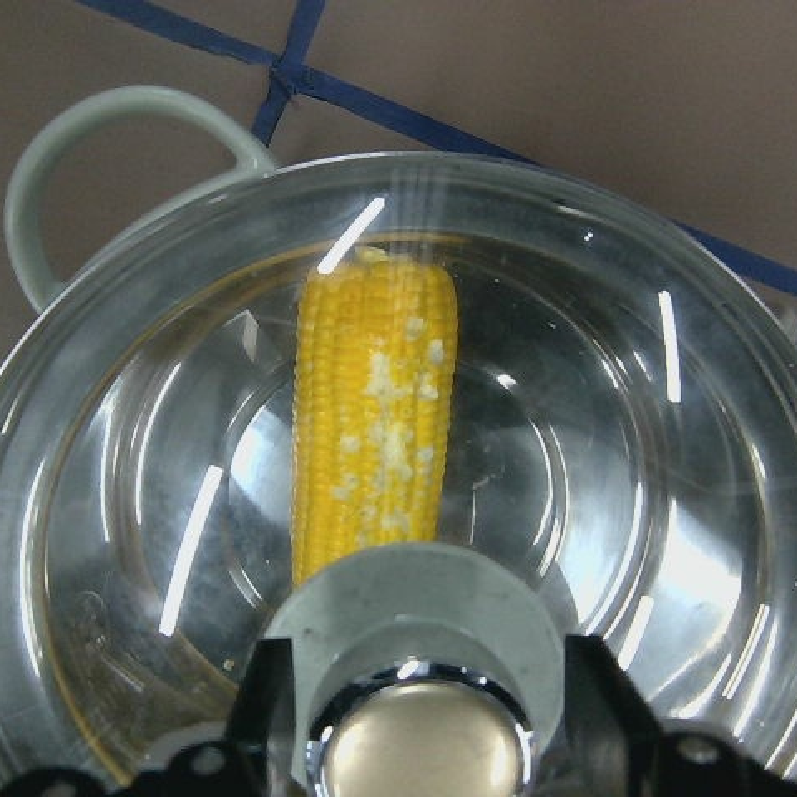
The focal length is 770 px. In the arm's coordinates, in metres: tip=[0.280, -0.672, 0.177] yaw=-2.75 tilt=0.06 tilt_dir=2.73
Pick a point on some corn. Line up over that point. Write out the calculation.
Corn: at (376, 324)
Going straight down, the gripper lands at: (427, 678)
Error right in the picture ~ -0.007 m
Error up in the picture ~ 0.070 m
Picture right, in the arm's axes = (cos(yaw), sin(yaw)) = (cos(-2.75), sin(-2.75)) = (-0.924, -0.382)
Picture up, in the arm's axes = (-sin(yaw), cos(yaw)) = (0.382, -0.924)
Move = error right * picture right + error up * picture up = -0.007 * (-0.924, -0.382) + 0.070 * (0.382, -0.924) = (0.033, -0.062) m
New position = tip + move = (0.280, -0.672) + (0.033, -0.062) = (0.313, -0.734) m
Length of the move = sqrt(0.033**2 + (-0.062)**2) = 0.070 m
Lined up to begin with (within 0.02 m)? 0.070 >= 0.02, so no
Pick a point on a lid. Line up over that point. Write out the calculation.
Lid: at (650, 460)
Going straight down, the gripper lands at: (427, 678)
Error right in the picture ~ 0.088 m
Error up in the picture ~ 0.020 m
Picture right, in the arm's axes = (cos(yaw), sin(yaw)) = (cos(-2.75), sin(-2.75)) = (-0.924, -0.382)
Picture up, in the arm's axes = (-sin(yaw), cos(yaw)) = (0.382, -0.924)
Move = error right * picture right + error up * picture up = 0.088 * (-0.924, -0.382) + 0.020 * (0.382, -0.924) = (-0.074, -0.052) m
New position = tip + move = (0.280, -0.672) + (-0.074, -0.052) = (0.206, -0.724) m
Length of the move = sqrt((-0.074)**2 + (-0.052)**2) = 0.090 m
Lined up to begin with (within 0.02 m)? 0.090 >= 0.02, so no
